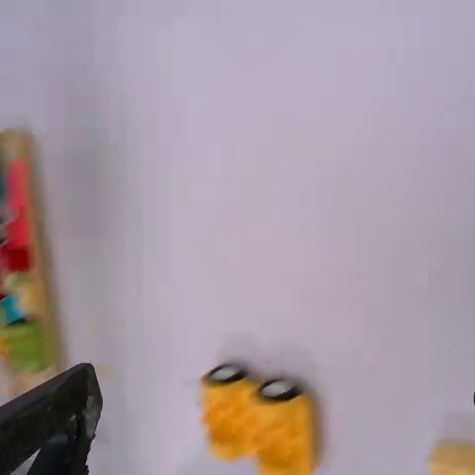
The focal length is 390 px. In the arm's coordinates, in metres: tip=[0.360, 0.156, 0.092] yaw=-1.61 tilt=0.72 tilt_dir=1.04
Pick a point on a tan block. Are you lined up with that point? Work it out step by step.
Tan block: pixel (460, 458)
Spot straight below the gripper: (446, 282)
Offset right in the picture ~ 0.012 m
Offset up in the picture ~ -0.088 m
Picture right, in the arm's axes = (cos(yaw), sin(yaw)) = (cos(-1.61), sin(-1.61)) = (-0.039, -0.999)
Picture up, in the arm's axes = (-sin(yaw), cos(yaw)) = (0.999, -0.039)
Move = offset right * picture right + offset up * picture up = 0.012 * (-0.039, -0.999) + (-0.088) * (0.999, -0.039) = (-0.088, -0.009) m
Goal = tip + move = (0.360, 0.156) + (-0.088, -0.009) = (0.272, 0.147) m
Length of the move = sqrt((-0.088)**2 + (-0.009)**2) = 0.088 m
Lined up (within 0.02 m)? 0.088 >= 0.02, so no
